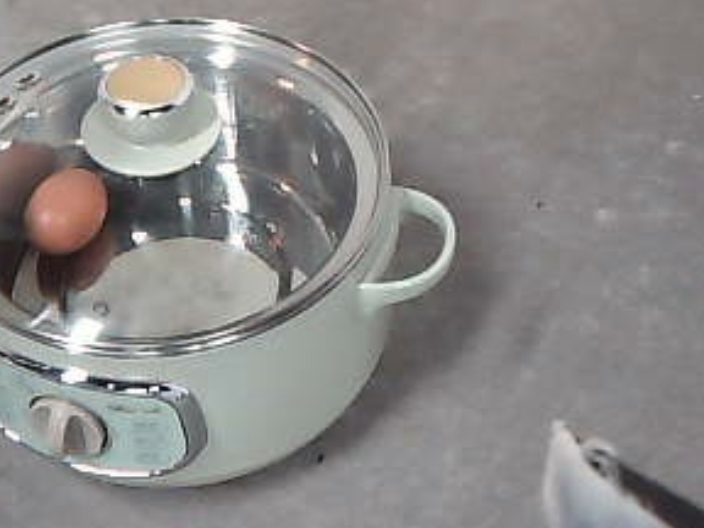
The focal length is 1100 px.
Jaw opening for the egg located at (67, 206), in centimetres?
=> Roughly 4.6 centimetres.
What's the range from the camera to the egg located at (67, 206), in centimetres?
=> Roughly 61.7 centimetres.
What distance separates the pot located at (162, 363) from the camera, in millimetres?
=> Roughly 489 millimetres.
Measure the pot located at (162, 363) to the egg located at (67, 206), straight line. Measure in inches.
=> Roughly 6.3 inches.
